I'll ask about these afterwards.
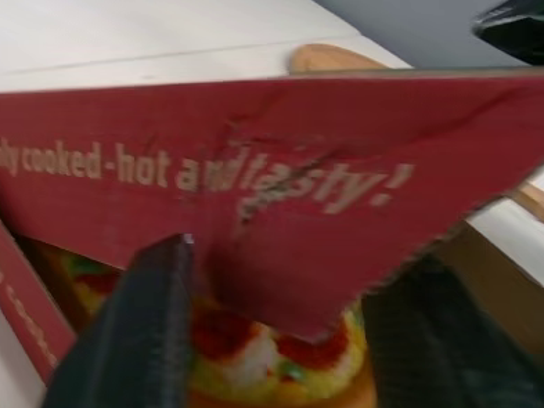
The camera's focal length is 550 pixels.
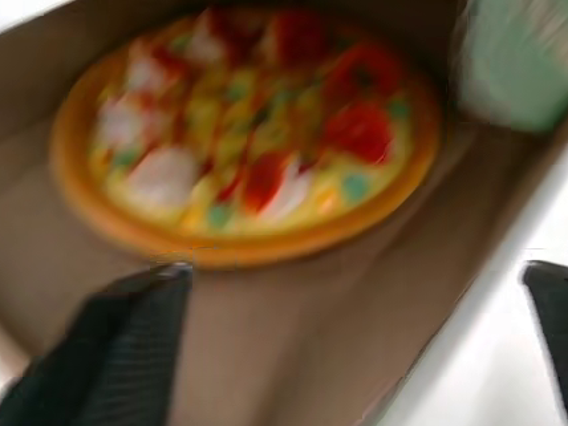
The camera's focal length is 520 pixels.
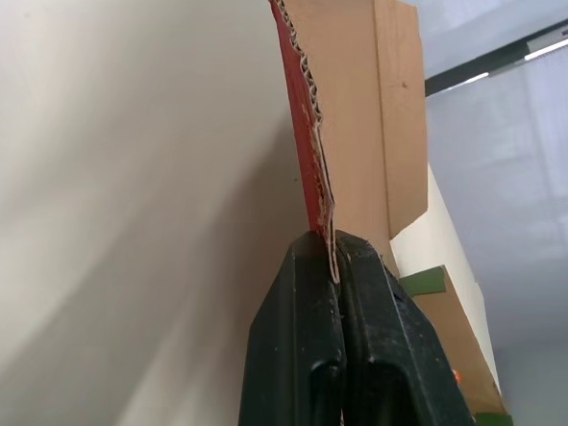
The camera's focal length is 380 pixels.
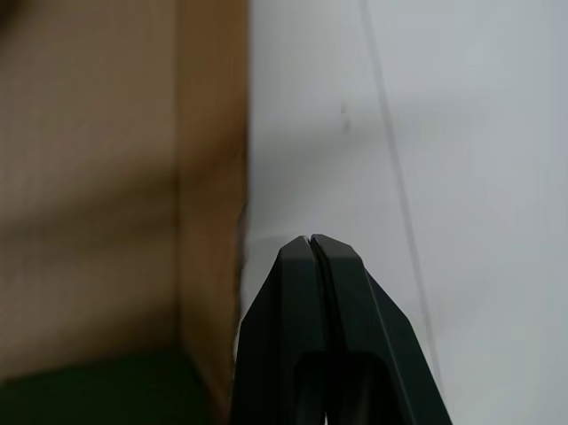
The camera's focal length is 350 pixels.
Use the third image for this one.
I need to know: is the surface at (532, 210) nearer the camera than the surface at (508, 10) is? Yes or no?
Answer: no
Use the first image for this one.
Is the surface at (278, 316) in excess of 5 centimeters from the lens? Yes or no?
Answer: yes
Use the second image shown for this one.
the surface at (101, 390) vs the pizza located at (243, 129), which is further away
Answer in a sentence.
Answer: Of the surface at (101, 390) and the pizza located at (243, 129), the one with the larger depth is the pizza located at (243, 129).
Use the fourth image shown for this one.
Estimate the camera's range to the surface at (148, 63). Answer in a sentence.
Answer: The camera sees the surface at (148, 63) at a depth of 11.8 centimeters.
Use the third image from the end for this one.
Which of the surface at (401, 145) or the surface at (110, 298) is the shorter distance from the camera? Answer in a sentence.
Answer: Checking the surface at (401, 145) against the surface at (110, 298), the one with less depth is the surface at (110, 298).
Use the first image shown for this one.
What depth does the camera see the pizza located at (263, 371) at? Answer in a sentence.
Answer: The distance between the camera and the pizza located at (263, 371) comes out to 18.5 centimeters.
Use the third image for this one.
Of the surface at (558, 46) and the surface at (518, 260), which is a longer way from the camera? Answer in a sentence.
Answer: Between the surface at (518, 260) and the surface at (558, 46), the one that lies farther from the camera is the surface at (518, 260).
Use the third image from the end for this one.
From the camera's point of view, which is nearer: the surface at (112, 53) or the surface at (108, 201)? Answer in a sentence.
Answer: Looking at the surface at (112, 53) and the surface at (108, 201), what sits nearer the lens is the surface at (108, 201).
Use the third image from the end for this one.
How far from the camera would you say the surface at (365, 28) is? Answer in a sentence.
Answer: The estimated depth of the surface at (365, 28) from the camera is 26.2 centimeters.
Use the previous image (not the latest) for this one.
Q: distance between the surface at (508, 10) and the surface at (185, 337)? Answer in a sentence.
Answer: distance from the surface at (508, 10) to the surface at (185, 337) is roughly 77.1 centimeters
